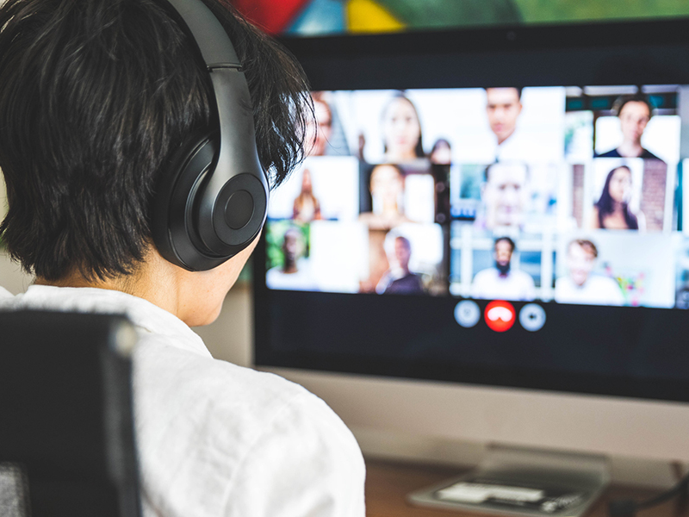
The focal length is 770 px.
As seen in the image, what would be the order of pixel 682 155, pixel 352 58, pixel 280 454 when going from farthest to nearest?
pixel 352 58, pixel 682 155, pixel 280 454

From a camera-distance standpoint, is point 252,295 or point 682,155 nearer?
point 682,155

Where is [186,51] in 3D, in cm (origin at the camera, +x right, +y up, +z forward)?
(-10, 14, 51)

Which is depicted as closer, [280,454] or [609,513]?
[280,454]

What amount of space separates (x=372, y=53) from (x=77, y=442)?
3.03ft

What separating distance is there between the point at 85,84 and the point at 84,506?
284 millimetres

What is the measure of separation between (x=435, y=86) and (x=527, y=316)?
34 centimetres

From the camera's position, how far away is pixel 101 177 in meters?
0.50

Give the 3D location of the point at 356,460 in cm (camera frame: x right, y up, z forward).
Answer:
(1, -11, 41)

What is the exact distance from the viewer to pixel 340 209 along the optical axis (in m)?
1.14

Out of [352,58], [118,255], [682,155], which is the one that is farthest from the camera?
[352,58]

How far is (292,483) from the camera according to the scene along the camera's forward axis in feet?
1.27

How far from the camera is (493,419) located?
3.54 ft

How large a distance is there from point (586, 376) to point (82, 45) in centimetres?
79

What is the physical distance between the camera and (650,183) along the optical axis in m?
0.96

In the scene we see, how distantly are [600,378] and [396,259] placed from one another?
32cm

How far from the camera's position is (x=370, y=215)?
1119 mm

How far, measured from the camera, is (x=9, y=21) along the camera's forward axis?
56cm

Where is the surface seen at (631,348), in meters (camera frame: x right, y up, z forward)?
(0.38, -0.12, 1.01)

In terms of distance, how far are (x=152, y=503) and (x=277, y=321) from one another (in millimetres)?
823

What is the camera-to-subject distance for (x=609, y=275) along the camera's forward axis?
1.00 metres

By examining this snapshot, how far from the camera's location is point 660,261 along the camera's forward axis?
3.19 feet

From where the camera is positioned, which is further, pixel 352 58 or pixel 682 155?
pixel 352 58
